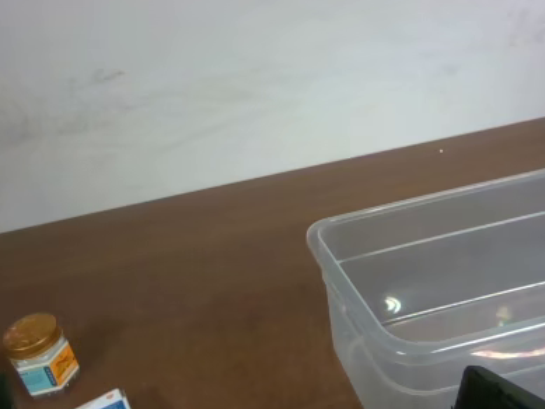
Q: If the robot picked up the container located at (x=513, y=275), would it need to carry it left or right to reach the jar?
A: left
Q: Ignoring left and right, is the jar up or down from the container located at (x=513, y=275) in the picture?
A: down
